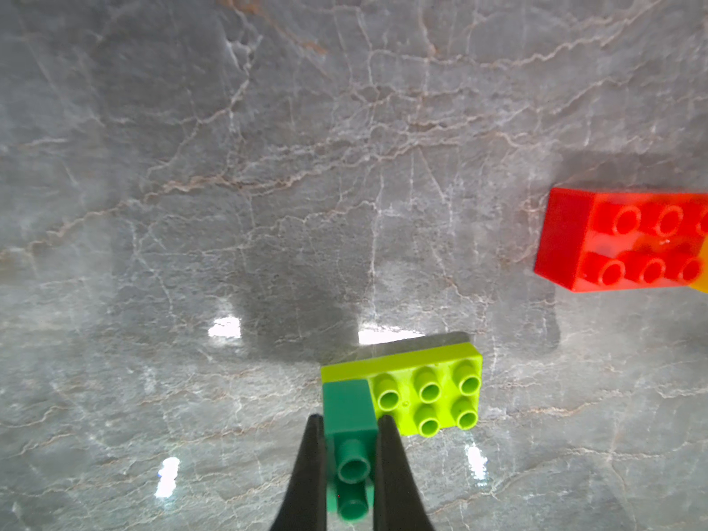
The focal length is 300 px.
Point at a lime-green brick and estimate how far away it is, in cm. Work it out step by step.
Pixel: (424, 385)
Edge pixels: (399, 354), (412, 434)
Size in pixels = √((412 - 399)² + (434 - 354)²) = 81 px
Physical size ≈ 3.0 cm
Distance = focal length · physical size / size in pixels = 300 · 3.0 / 81 = 11.1 cm
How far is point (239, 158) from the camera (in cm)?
8.8
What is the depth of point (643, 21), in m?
0.093
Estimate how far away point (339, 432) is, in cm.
8.0
